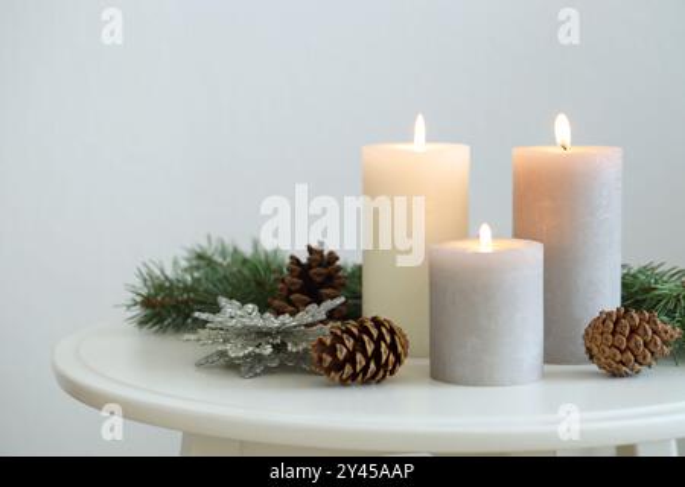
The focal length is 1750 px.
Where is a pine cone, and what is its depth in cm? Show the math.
Pixel: (627, 341)
Edges: (585, 344), (681, 335)
Apparent size = sqrt((681 - 585)^2 + (344 - 335)^2) = 96 px
Physical size: about 6.1 cm
Distance = focal length * physical size / apparent size = 1750 * 6.1 / 96 = 111.2 cm
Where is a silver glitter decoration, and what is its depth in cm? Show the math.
Pixel: (261, 337)
Edges: (183, 338), (326, 329)
Apparent size = sqrt((326 - 183)^2 + (338 - 329)^2) = 143 px
Physical size: about 9.5 cm
Distance = focal length * physical size / apparent size = 1750 * 9.5 / 143 = 116.3 cm
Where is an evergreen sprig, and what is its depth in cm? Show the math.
Pixel: (212, 283)
Edges: (130, 292), (358, 268)
Apparent size = sqrt((358 - 130)^2 + (292 - 268)^2) = 229 px
Physical size: about 17.5 cm
Distance = focal length * physical size / apparent size = 1750 * 17.5 / 229 = 133.7 cm
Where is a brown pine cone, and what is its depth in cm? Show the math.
Pixel: (361, 350)
Edges: (312, 359), (408, 343)
Apparent size = sqrt((408 - 312)^2 + (359 - 343)^2) = 97 px
Physical size: about 6.1 cm
Distance = focal length * physical size / apparent size = 1750 * 6.1 / 97 = 110.1 cm
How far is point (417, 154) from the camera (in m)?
1.169
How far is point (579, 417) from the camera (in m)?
1.010
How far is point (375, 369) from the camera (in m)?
1.093
